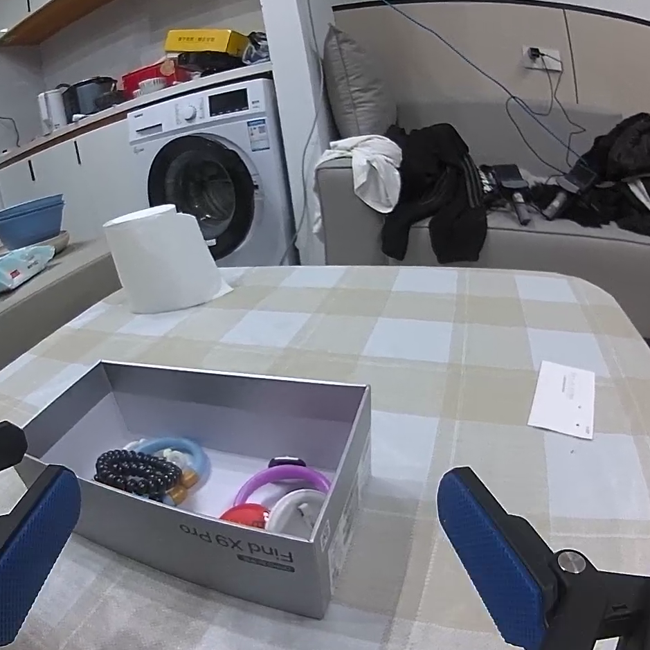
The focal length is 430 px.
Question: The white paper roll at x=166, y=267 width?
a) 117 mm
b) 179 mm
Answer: a)

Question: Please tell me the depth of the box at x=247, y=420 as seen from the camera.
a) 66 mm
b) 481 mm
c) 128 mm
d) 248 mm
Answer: d)

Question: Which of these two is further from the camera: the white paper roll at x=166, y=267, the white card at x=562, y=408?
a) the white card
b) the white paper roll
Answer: b)

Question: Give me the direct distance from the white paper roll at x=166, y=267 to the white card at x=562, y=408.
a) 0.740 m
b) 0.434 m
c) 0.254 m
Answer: b)

